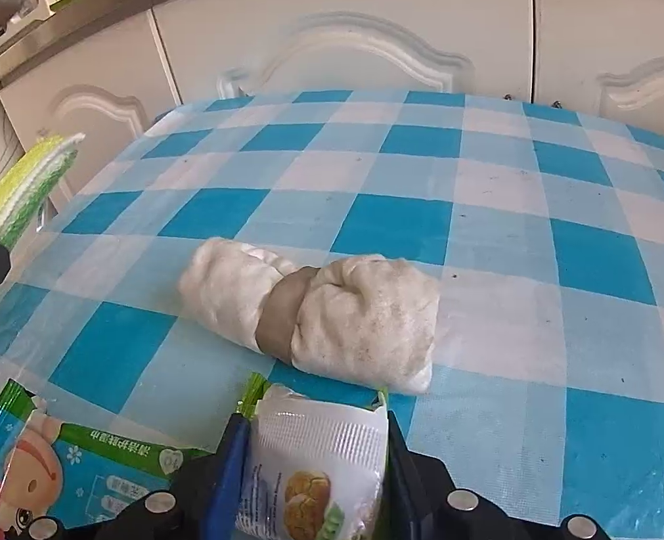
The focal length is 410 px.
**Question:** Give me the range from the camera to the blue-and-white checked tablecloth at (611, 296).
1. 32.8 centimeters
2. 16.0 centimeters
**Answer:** 2.

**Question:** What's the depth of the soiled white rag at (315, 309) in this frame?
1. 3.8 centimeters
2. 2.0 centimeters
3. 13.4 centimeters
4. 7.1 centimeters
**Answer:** 3.

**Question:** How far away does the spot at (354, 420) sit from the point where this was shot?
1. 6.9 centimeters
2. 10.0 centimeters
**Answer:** 2.

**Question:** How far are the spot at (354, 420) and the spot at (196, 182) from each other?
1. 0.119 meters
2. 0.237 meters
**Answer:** 2.

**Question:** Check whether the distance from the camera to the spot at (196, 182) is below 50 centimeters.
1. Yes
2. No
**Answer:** 1.

